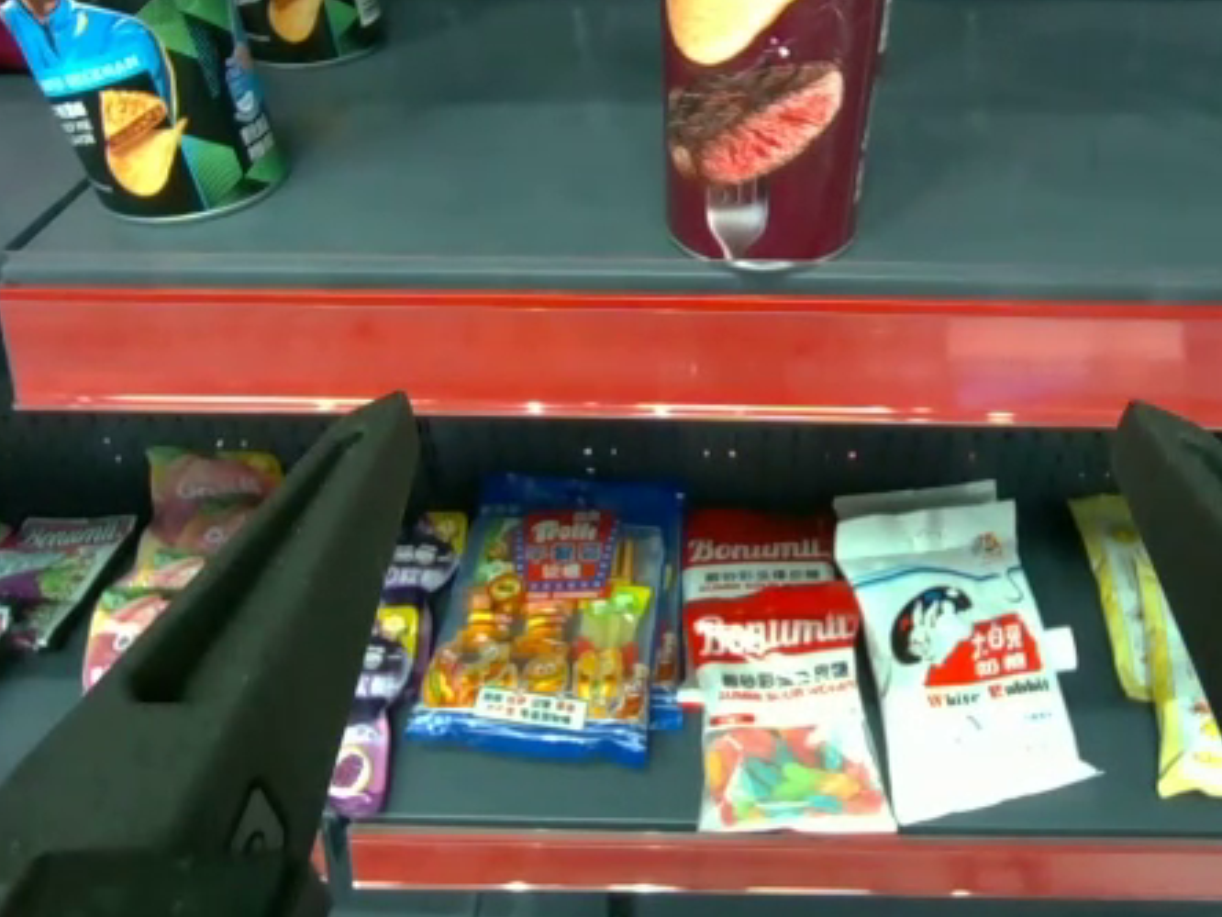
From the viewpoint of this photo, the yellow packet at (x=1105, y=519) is 29.2in away.
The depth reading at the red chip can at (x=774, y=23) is 9.2in.
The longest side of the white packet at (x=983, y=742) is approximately 8.2in.
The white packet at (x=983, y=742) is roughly 4.9in across.
